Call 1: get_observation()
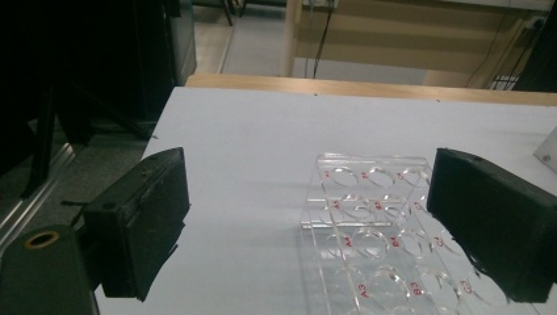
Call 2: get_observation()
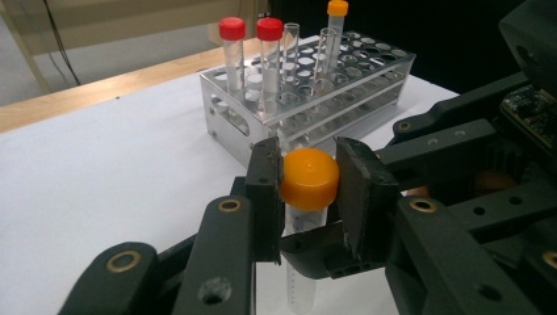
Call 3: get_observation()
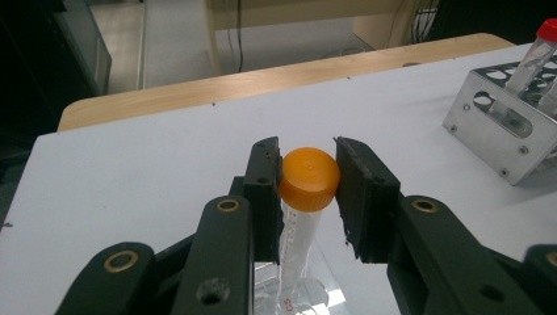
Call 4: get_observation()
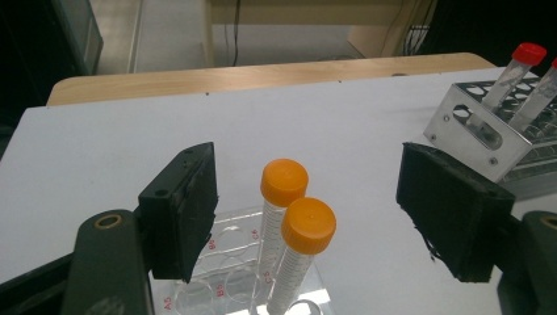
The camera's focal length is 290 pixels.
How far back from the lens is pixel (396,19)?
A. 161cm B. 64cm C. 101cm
A
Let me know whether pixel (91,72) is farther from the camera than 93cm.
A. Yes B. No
A
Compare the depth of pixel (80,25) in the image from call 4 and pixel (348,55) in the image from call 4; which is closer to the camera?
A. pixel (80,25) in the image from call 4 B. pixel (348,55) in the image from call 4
A
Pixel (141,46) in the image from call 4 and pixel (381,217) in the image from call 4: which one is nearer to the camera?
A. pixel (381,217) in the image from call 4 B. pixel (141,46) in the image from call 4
A
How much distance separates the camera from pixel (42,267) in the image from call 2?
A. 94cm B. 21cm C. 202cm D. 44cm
B
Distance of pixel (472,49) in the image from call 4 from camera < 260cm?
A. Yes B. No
A
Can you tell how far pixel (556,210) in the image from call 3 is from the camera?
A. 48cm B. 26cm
B
